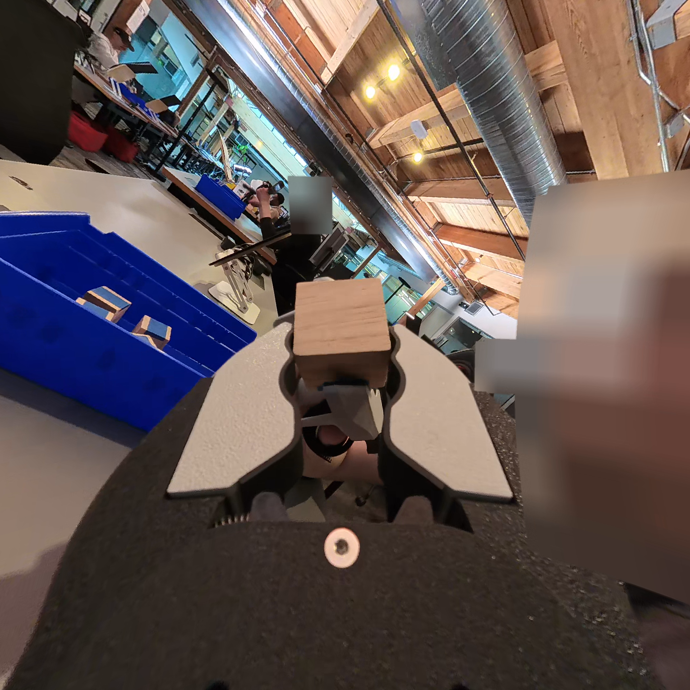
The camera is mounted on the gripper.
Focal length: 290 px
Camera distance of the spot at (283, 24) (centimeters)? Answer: roughly 453.5 cm
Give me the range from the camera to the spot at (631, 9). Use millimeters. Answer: roughly 1543 mm
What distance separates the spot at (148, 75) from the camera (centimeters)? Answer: roughly 478.5 cm
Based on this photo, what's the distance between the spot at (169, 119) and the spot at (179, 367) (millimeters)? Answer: roughly 6323 mm
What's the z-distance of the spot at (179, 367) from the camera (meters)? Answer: roughly 0.292 m
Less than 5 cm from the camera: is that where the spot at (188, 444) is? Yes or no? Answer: no
